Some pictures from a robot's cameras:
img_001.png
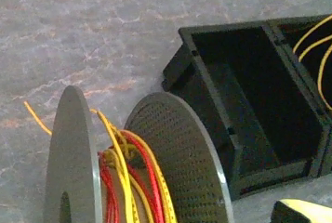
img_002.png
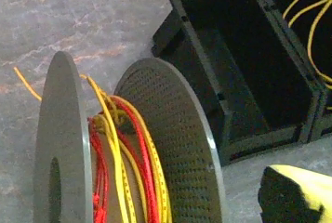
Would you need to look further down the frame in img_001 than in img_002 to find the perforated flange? yes
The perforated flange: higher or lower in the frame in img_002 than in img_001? higher
